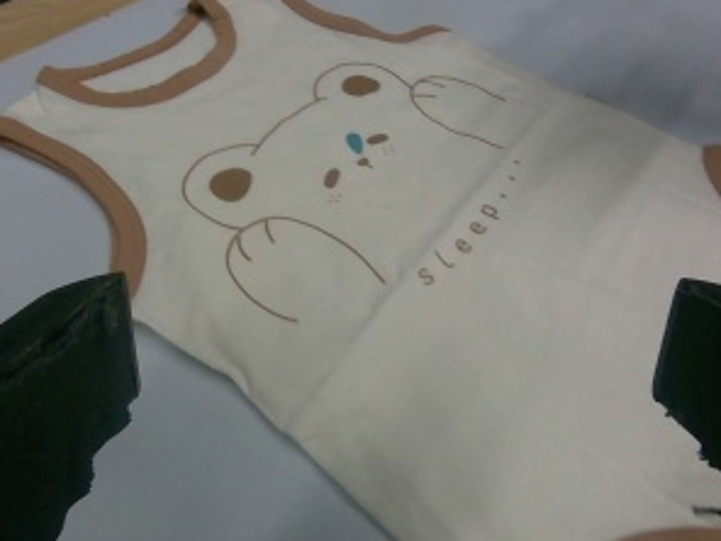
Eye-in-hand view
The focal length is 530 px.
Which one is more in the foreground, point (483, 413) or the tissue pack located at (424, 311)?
I don't see any tissue pack in this image.
Where in the image can you see the bodysuit?
(439, 286)
what is distance of point (510, 103) to the camera
It's roughly 32.5 centimeters from the lens.
